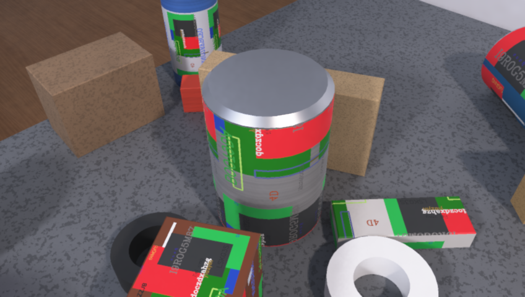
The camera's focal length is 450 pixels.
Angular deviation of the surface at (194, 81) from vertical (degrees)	90
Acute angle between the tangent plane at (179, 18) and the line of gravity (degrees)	0
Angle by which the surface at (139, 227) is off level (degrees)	1
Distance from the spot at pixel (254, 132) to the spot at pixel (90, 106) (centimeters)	17.8
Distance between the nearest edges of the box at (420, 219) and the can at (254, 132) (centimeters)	0.6
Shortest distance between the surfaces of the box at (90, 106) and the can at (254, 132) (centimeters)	10.5
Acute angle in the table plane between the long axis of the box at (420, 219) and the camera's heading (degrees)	89
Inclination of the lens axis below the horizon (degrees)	43
